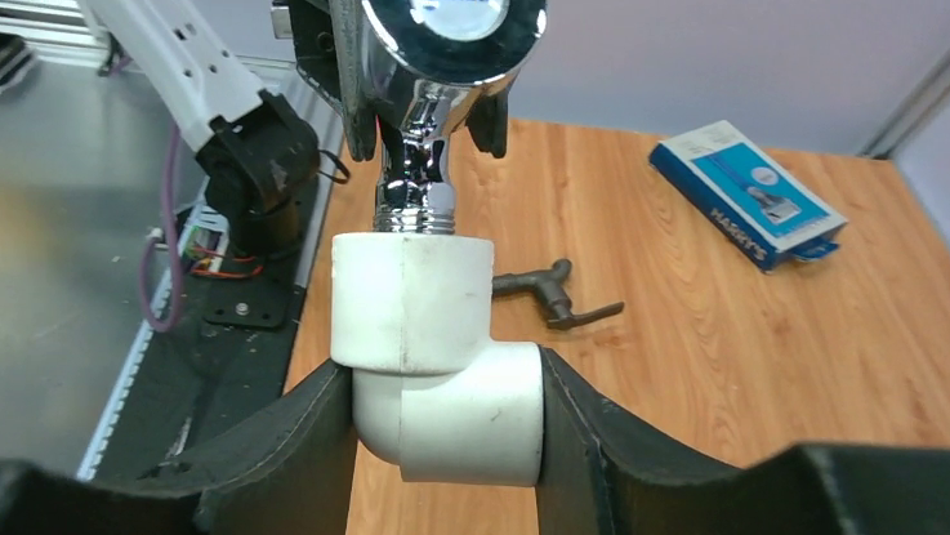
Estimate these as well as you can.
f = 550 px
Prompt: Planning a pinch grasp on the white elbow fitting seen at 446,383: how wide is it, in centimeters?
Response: 4.5 cm

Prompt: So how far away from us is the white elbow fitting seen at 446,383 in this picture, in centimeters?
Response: 11.7 cm

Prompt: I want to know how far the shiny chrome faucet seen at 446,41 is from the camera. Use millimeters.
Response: 84 mm

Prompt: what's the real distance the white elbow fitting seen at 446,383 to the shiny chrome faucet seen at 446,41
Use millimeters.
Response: 66 mm

